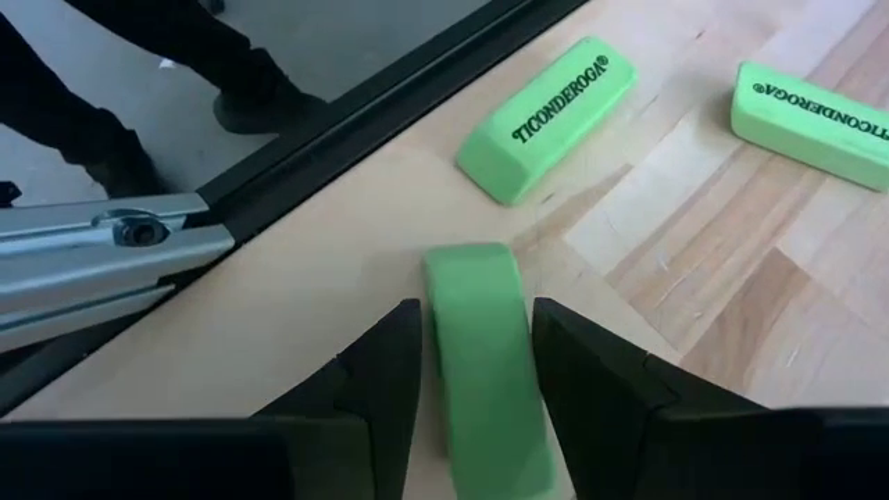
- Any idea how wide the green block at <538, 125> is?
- 2.1cm
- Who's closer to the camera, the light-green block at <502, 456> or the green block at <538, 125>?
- The light-green block
